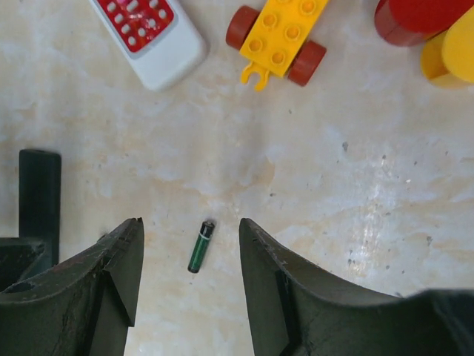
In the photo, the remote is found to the left of the gripper.
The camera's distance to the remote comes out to 9 inches.
